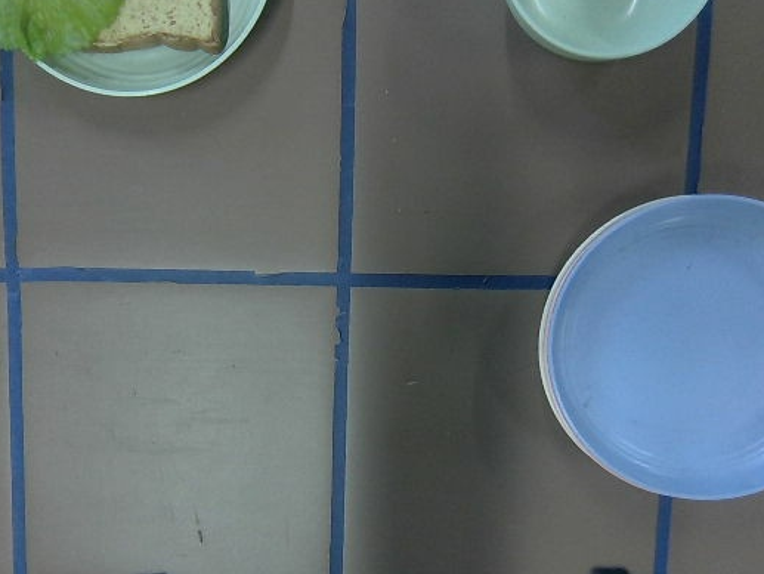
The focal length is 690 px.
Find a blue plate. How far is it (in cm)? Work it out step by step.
Pixel: (674, 345)
Endpoints: (664, 198), (664, 494)
Size in pixels = 494 - 198 = 296 px
Real size ≈ 20.5 cm
Depth = focal length · real size / size in pixels = 690 · 20.5 / 296 = 47.8 cm
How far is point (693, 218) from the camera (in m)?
0.467
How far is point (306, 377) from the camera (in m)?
0.508
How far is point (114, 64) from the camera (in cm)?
47.4
